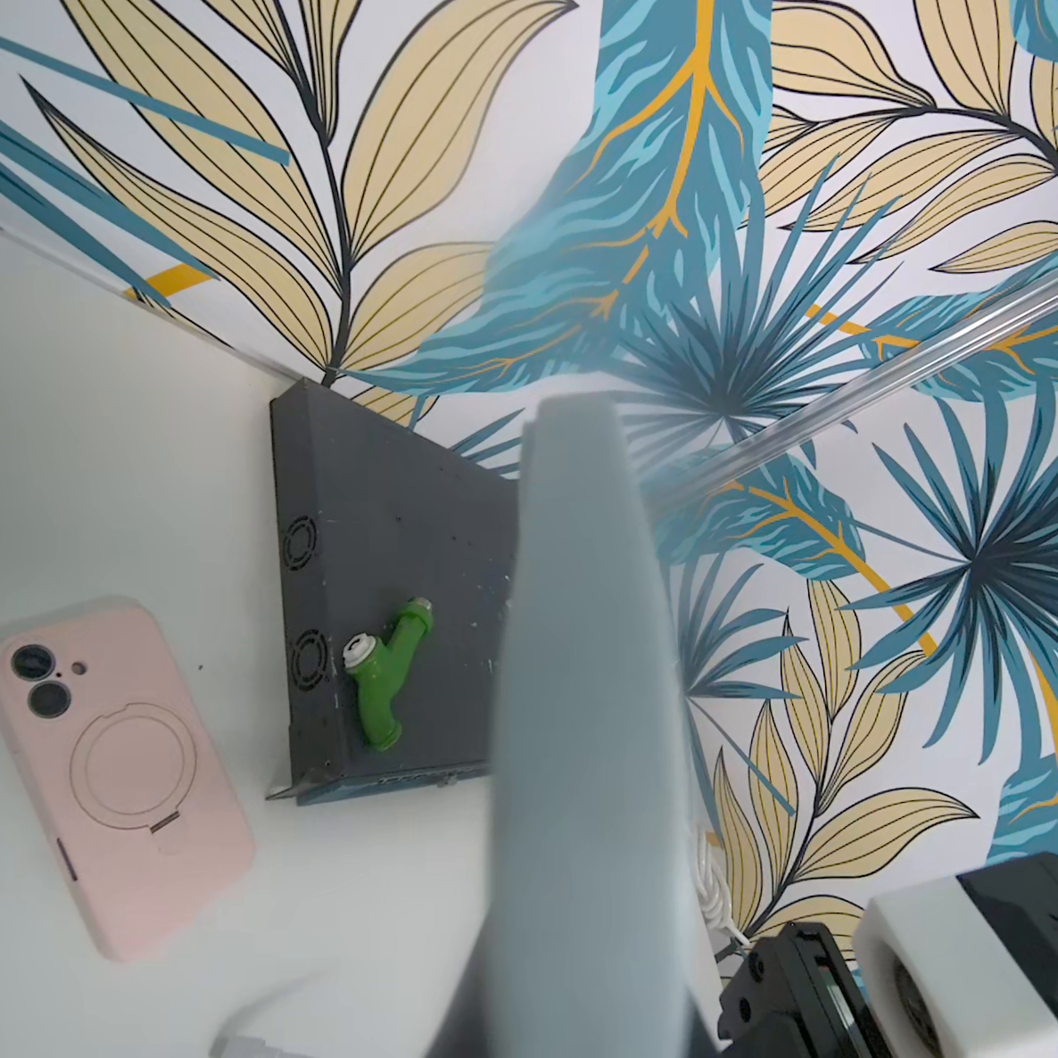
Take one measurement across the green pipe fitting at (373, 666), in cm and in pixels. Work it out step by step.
Real span: about 4.1 cm
Edges: (343, 657), (407, 676)
Span in the image = sqrt((407 - 343)^2 + (676 - 657)^2) = 67 px
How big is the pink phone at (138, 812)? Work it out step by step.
Real span: about 15.1 cm
Edges: (53, 621), (187, 922)
Span in the image = sqrt((187 - 53)^2 + (922 - 621)^2) = 329 px
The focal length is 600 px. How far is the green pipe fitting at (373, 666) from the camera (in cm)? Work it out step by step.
Distance from the camera = focal length * real span / span in the image = 600 * 4.1 / 67 = 36.7 cm
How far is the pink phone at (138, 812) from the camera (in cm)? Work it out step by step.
Distance from the camera = focal length * real span / span in the image = 600 * 15.1 / 329 = 27.5 cm
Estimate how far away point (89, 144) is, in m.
0.35
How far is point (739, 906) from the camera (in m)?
0.78
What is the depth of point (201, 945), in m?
0.30
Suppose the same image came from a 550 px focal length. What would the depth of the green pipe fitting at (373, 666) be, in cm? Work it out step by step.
Distance from the camera = focal length * real span / span in the image = 550 * 4.1 / 67 = 33.7 cm
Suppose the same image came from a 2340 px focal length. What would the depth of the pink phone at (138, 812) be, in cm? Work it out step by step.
Distance from the camera = focal length * real span / span in the image = 2340 * 15.1 / 329 = 107.4 cm
